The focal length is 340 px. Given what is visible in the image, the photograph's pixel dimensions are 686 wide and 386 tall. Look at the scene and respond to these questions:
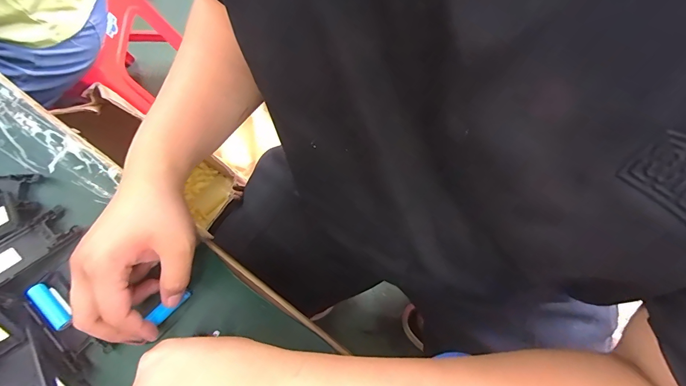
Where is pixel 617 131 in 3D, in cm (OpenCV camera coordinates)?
(12.2, -2.7, 15.0)

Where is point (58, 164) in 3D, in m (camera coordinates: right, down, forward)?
(-0.303, -0.030, 0.358)

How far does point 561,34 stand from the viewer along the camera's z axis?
137 millimetres

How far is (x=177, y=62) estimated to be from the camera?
35.7 cm

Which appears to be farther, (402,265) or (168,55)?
(168,55)

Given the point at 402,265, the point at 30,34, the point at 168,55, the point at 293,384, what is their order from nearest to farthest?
1. the point at 293,384
2. the point at 402,265
3. the point at 30,34
4. the point at 168,55

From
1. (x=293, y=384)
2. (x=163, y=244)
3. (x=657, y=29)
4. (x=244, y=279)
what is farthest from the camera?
(x=244, y=279)

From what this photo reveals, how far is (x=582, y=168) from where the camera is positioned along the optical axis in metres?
0.167

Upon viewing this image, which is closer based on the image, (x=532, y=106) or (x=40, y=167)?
(x=532, y=106)

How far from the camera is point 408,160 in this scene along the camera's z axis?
0.234m

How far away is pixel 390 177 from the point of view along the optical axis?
0.849 ft

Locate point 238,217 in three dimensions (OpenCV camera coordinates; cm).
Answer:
(-16.5, 3.8, 53.1)

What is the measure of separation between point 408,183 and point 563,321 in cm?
33.8

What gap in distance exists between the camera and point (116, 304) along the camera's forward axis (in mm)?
271

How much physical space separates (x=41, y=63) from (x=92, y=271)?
1.908ft

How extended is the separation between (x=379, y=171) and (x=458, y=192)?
63 mm

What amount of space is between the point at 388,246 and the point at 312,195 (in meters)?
0.097

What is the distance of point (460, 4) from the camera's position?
148 millimetres

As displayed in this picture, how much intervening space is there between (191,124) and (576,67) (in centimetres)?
31.1

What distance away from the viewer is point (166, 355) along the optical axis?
0.761 feet

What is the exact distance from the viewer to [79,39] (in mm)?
633

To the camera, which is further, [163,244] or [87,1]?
[87,1]

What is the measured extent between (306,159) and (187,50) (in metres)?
0.186
